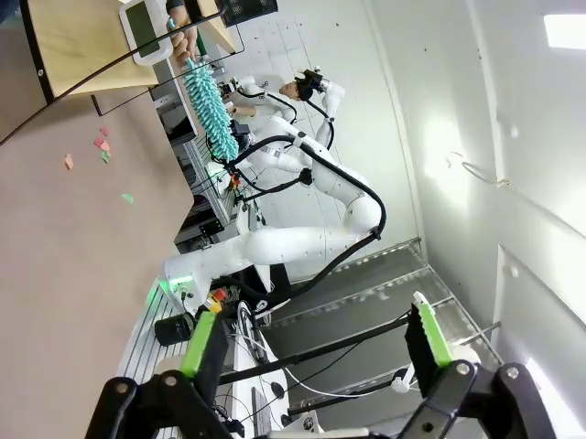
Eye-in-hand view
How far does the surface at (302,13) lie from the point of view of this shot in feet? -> 10.0 feet
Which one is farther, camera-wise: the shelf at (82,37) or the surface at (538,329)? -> the surface at (538,329)
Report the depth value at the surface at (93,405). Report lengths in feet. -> 1.2 feet
